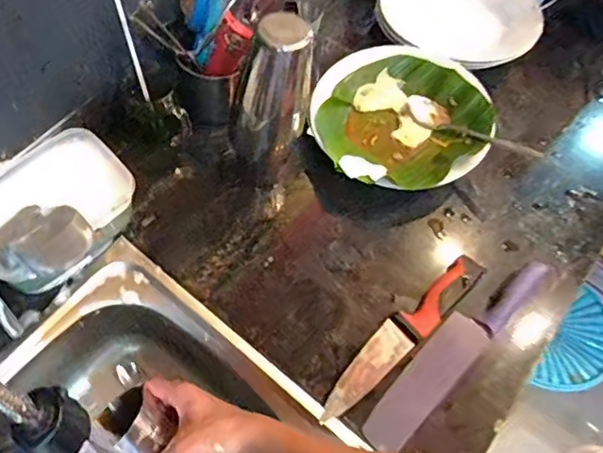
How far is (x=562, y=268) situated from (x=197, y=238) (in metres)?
0.443

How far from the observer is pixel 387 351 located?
65.0 centimetres

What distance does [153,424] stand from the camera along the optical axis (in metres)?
0.541

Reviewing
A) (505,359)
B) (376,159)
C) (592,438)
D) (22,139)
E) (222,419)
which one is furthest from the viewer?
(592,438)

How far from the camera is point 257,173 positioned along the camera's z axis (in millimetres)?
728

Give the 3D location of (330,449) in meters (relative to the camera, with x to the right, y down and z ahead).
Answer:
(0.020, 0.194, 0.503)

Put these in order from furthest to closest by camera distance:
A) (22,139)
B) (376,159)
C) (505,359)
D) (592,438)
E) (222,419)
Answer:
(592,438)
(376,159)
(505,359)
(22,139)
(222,419)

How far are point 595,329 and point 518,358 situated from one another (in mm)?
819

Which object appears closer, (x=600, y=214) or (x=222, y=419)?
(x=222, y=419)

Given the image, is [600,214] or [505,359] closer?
[505,359]

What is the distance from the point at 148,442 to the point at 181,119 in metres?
0.380

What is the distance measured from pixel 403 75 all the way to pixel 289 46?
0.305 meters

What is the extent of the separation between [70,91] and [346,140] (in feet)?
1.211

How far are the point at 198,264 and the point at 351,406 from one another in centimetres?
23.3

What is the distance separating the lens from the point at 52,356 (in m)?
0.658

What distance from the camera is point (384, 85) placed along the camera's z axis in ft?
2.615

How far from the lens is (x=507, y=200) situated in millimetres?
776

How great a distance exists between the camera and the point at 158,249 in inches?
26.08

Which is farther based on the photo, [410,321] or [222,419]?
[410,321]

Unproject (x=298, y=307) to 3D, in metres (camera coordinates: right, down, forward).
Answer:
(-0.009, 0.095, 0.665)

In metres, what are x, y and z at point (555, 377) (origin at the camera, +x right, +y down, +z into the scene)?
(0.528, 0.322, 1.354)

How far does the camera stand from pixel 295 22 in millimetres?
536

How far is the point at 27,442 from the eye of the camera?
0.356 metres
